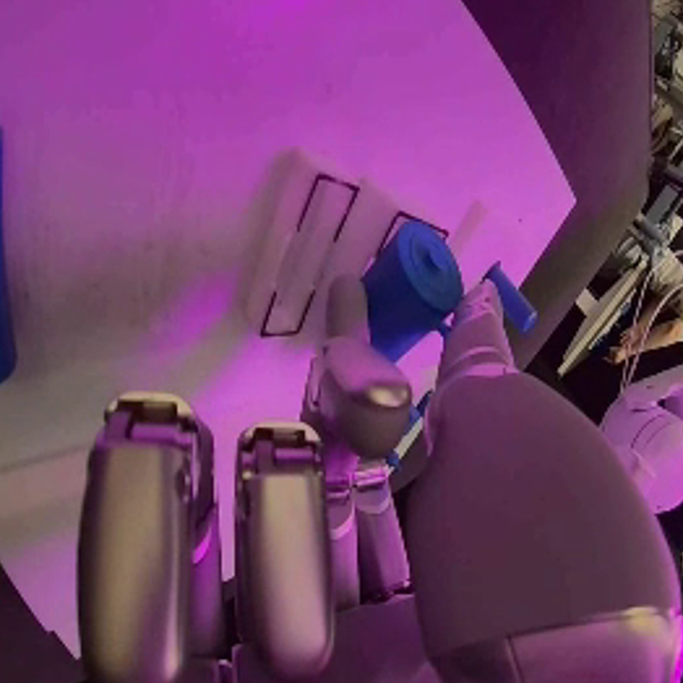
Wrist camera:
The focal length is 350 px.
If I drew a straight line from the spot at (321, 95) to the spot at (467, 152), how long would it be? (in meters) Leave out the unit.

0.086

depth from camera for the spot at (467, 152)
(in meters) Leave out the unit.

0.156

What is the depth value of the spot at (144, 350)? (in meters) Leave out the unit.

0.118

Can you tell me which is farther away, the spot at (160, 342) or the spot at (527, 87)?

spot at (527, 87)

Depth to the spot at (288, 212), please. (in meters) Leave out the unit.

0.118

The spot at (144, 350) is how far from the spot at (457, 160)? (in meters) Leave out the unit.

0.149

